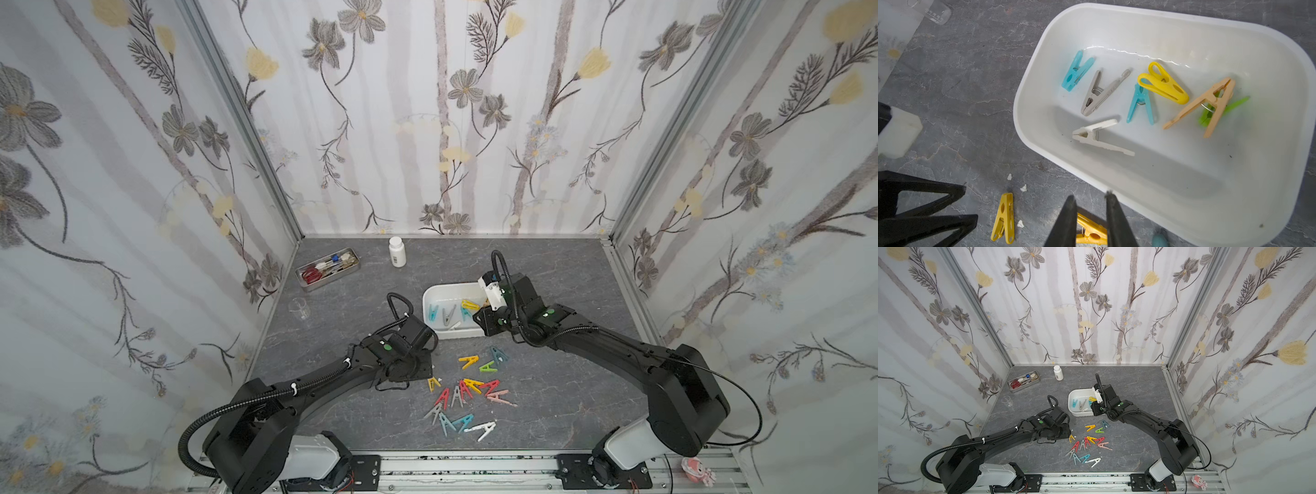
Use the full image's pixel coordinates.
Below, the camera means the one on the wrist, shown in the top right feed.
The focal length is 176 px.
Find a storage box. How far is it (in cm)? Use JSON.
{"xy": [1104, 7], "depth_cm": 19.2}
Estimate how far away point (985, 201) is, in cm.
26.0
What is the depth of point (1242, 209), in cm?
13.8
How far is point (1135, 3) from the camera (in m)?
0.255
